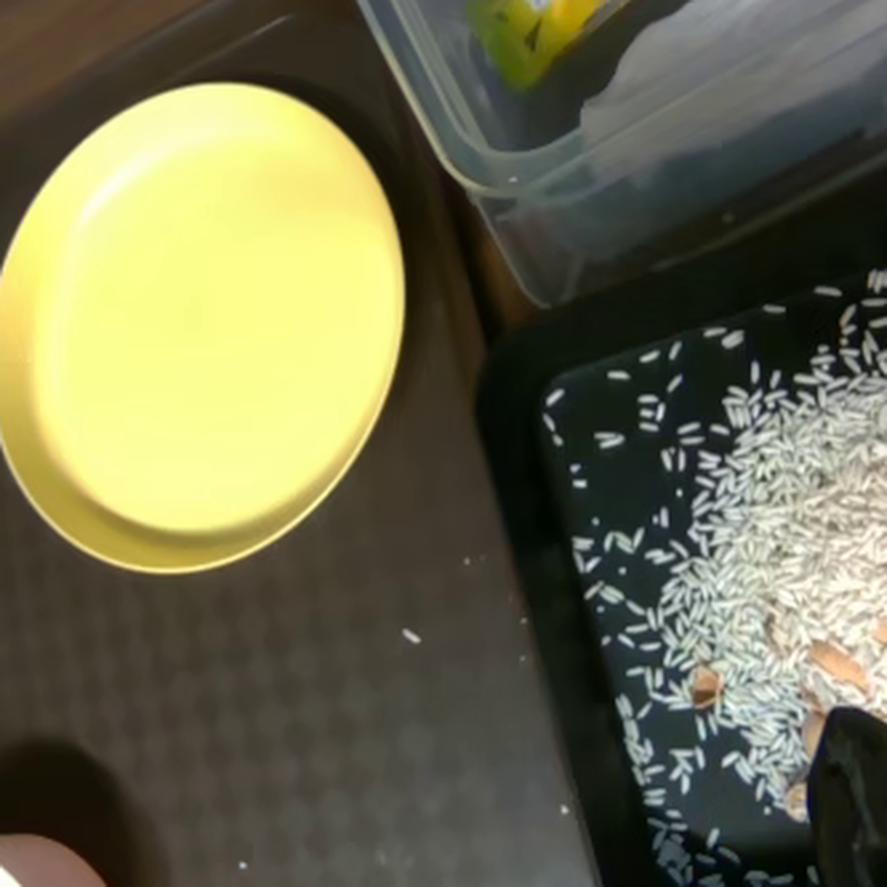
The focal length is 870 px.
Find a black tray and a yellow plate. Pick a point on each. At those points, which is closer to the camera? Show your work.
Black tray: at (797, 257), depth ≈ 25.5 cm
Yellow plate: at (201, 304), depth ≈ 33.6 cm
Depths: 25.5 < 33.6
Closer to the camera: black tray
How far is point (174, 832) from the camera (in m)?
0.323
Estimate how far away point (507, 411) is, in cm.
28.4
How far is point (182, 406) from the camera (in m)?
0.335
